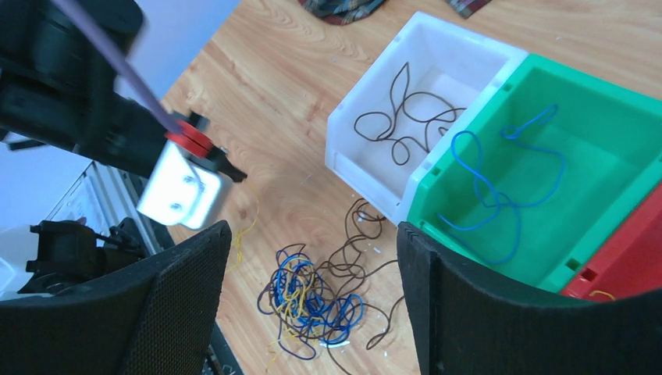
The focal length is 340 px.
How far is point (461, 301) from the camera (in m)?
0.079
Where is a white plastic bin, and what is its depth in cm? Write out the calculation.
Location: (463, 64)
Opposite edges: (353, 187), (468, 30)
Size in the image = sqrt((468 - 353)**2 + (187 - 30)**2) = 195 px
Physical size ~ 18.2 cm
Distance = focal length * physical size / size in the image = 340 * 18.2 / 195 = 31.7 cm
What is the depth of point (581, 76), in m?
0.248
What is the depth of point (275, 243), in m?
0.422
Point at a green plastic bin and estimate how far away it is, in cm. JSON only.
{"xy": [603, 130], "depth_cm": 27.2}
